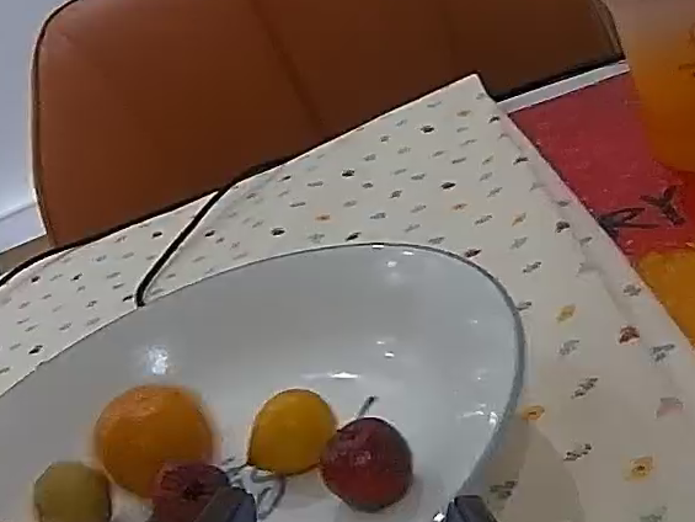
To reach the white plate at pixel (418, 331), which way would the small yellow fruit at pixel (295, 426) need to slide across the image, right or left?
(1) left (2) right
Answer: (2) right
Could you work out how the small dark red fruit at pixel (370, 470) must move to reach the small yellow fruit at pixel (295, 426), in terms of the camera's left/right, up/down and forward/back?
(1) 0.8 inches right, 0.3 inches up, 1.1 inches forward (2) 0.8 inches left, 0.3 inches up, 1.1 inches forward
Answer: (2) 0.8 inches left, 0.3 inches up, 1.1 inches forward
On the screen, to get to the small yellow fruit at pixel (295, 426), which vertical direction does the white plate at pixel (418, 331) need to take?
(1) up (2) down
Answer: (2) down
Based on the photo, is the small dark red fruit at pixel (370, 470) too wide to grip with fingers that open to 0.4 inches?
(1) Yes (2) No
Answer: (1) Yes
